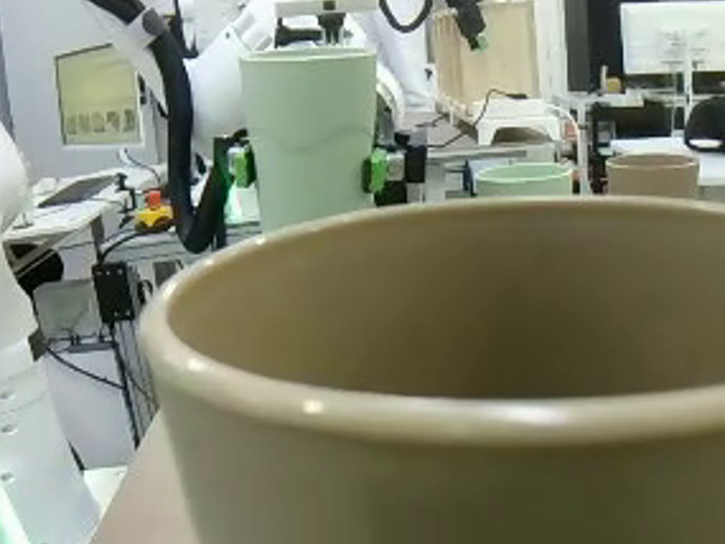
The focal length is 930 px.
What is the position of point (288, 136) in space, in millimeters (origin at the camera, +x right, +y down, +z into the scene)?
(-55, -100, 676)

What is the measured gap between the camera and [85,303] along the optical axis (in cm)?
258.9

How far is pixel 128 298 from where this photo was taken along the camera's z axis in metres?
2.380

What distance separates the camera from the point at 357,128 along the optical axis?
2.224ft

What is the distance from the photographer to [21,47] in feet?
14.009

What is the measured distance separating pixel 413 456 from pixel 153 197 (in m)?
2.617

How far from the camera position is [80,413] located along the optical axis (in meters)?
2.516

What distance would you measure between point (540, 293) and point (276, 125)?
57.3 centimetres

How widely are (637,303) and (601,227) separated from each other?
0.011 m

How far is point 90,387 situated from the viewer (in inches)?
99.91

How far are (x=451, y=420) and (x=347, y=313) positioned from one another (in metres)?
0.058

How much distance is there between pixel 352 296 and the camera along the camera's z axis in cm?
11.9

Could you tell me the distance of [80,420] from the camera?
250.7cm

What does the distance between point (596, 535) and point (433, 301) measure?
64 mm

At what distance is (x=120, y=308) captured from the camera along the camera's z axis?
2388 millimetres

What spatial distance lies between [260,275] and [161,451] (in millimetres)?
695

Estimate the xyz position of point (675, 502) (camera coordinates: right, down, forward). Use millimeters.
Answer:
(22, 16, 60)

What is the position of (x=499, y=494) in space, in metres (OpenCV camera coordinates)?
(0.009, 0.015, 0.061)
